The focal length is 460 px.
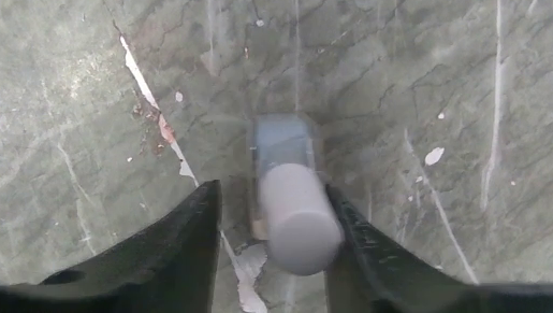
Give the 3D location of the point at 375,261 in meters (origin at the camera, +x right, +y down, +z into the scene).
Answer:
(0.018, 0.019, 0.085)

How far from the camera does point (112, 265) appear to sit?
8.3cm

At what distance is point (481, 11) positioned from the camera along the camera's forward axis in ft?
0.540

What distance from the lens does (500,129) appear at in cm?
17.7

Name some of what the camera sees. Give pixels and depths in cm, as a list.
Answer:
- small bottle (294, 201): 10.2 cm

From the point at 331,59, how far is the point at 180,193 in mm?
69

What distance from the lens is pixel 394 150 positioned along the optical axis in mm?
171

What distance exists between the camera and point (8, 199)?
153mm

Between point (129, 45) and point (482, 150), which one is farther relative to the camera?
point (482, 150)

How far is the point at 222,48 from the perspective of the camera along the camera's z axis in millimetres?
153

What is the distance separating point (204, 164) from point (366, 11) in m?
0.077

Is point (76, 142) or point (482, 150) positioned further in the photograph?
point (482, 150)

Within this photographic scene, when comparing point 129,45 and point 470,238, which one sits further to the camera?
point 470,238

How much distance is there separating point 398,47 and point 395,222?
66 mm

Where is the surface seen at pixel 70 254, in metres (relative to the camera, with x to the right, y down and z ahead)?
(-0.070, 0.033, 0.160)

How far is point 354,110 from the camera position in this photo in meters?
0.165

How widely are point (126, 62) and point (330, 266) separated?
0.093 meters

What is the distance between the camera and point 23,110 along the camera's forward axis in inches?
5.79
